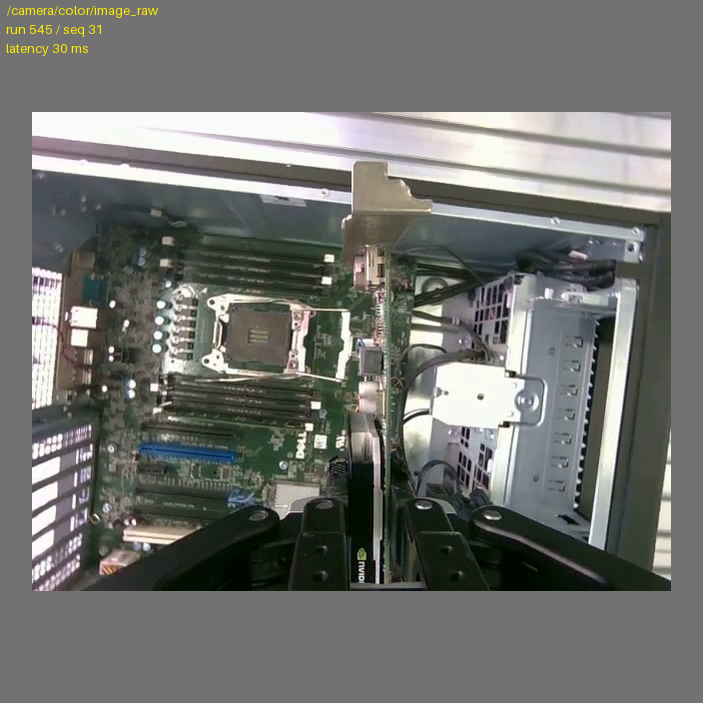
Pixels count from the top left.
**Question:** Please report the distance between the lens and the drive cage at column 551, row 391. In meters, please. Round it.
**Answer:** roughly 0.30 m

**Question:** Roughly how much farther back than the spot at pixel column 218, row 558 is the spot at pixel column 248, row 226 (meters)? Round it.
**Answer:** roughly 0.25 m

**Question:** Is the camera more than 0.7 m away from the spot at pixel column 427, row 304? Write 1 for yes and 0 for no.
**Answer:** 0

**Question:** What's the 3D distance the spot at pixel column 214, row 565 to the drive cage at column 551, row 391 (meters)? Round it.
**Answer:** roughly 0.29 m

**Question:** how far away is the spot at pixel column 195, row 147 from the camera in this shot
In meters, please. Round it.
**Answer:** roughly 0.39 m

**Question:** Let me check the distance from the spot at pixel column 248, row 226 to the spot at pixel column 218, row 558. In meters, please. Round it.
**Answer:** roughly 0.30 m

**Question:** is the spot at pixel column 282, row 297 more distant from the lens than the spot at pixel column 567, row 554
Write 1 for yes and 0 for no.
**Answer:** 1

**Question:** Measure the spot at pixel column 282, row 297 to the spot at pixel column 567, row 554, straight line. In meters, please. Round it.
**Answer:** roughly 0.33 m

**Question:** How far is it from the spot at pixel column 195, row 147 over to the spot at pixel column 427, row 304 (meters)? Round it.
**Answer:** roughly 0.28 m

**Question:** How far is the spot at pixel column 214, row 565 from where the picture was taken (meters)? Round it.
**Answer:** roughly 0.08 m

